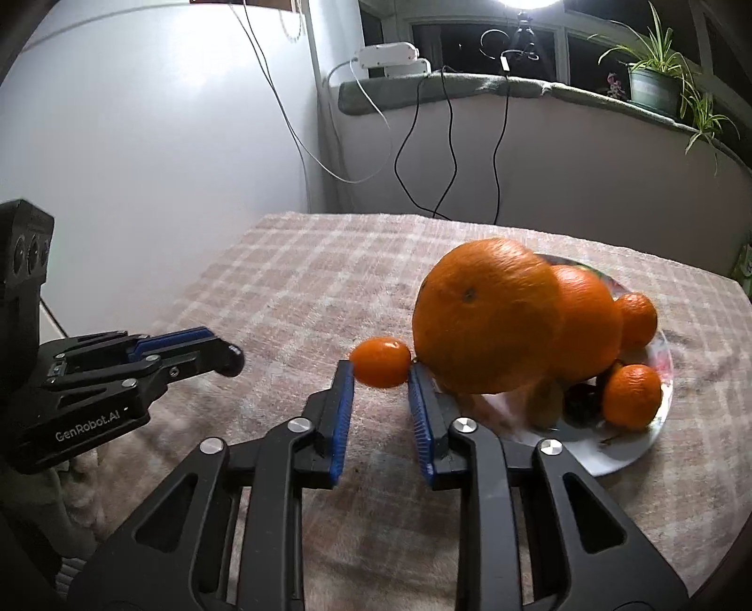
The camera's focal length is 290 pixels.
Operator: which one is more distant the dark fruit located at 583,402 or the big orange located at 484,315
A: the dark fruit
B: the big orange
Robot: A
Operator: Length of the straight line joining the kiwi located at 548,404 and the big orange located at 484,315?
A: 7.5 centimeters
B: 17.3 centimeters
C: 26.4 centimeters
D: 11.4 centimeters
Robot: A
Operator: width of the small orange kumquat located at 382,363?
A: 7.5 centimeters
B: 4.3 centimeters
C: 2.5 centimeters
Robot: C
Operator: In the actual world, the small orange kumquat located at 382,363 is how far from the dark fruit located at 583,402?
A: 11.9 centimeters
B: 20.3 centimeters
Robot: A
